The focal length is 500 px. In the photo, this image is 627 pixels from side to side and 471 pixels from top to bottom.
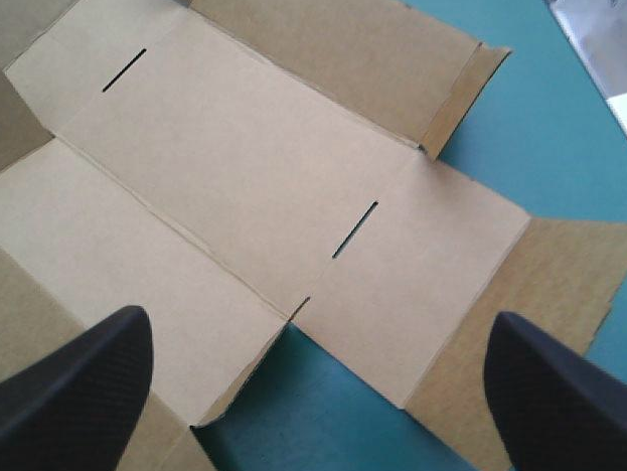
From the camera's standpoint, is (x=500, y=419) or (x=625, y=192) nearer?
(x=500, y=419)

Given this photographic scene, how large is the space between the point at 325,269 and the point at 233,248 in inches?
3.06

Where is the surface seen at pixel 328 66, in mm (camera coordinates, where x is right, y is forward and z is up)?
(13, 438, 150)

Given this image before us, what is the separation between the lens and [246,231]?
16.16 inches

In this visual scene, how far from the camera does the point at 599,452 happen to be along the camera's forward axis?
80 millimetres

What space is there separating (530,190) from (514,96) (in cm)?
8.7

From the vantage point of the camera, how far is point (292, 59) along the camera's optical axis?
452 millimetres

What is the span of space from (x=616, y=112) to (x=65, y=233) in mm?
470

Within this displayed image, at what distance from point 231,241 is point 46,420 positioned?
333 mm

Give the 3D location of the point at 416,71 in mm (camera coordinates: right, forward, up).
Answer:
(84, 404, 134)

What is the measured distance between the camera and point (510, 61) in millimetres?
430

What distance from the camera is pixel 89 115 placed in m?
0.46

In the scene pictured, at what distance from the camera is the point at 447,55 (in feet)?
1.28

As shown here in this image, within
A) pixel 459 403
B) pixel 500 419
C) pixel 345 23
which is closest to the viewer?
pixel 500 419

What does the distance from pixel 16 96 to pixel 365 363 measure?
0.37 metres

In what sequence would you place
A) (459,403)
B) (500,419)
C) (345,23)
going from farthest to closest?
(345,23) > (459,403) > (500,419)

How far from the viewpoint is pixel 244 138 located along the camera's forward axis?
0.44 meters

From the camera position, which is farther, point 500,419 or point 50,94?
point 50,94

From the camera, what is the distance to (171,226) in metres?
0.42

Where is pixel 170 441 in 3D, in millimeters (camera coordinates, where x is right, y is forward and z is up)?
(-100, 357, -143)

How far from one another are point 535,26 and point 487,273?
0.23m

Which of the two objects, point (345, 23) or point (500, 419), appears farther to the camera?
point (345, 23)

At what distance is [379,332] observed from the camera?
37.3 cm
